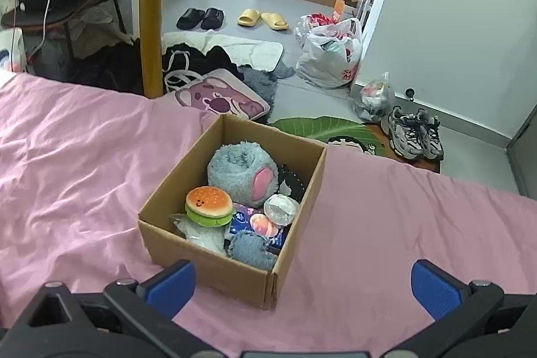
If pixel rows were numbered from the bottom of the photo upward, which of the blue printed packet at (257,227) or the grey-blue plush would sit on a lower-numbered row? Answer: The blue printed packet.
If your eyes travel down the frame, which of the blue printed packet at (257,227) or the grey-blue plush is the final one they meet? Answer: The blue printed packet.
